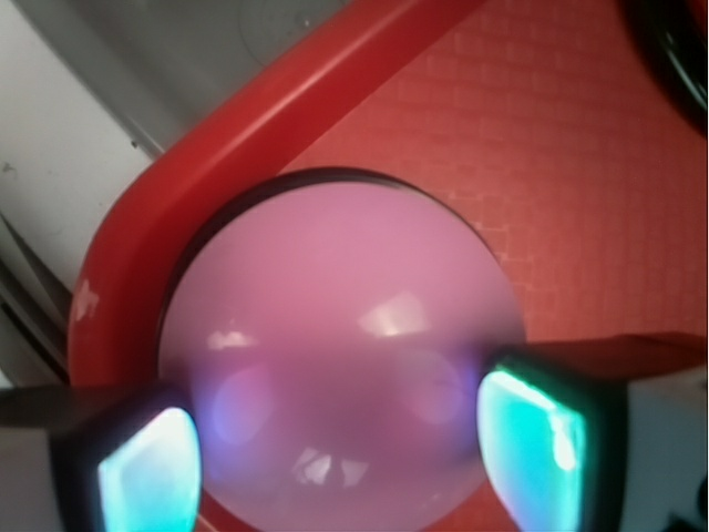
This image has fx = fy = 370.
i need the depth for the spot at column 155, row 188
That's 7.9 centimetres.
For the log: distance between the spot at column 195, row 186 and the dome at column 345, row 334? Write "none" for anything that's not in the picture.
Looks like 4.8 centimetres.
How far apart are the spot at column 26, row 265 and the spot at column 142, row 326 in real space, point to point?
4.8 centimetres or so.
